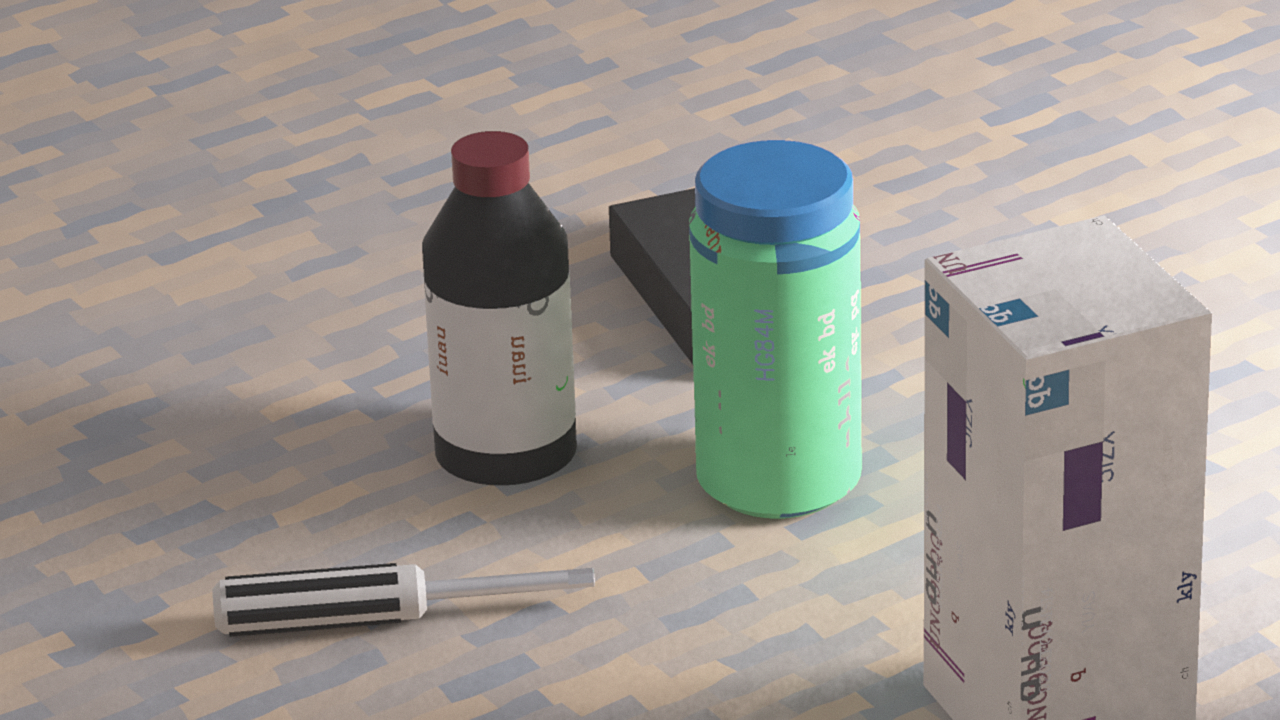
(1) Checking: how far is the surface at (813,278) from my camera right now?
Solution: 5.5 feet.
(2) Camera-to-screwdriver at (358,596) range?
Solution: 5.5 feet.
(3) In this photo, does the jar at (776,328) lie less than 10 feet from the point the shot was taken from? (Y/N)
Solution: Y.
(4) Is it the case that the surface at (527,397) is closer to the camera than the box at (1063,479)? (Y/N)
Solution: N.
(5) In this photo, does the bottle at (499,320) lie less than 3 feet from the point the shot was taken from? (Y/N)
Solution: N.
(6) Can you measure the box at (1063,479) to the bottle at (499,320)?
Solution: 1.0 feet.
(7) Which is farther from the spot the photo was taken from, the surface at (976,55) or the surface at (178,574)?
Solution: The surface at (976,55).
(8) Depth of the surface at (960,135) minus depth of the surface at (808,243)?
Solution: 1.1 feet.
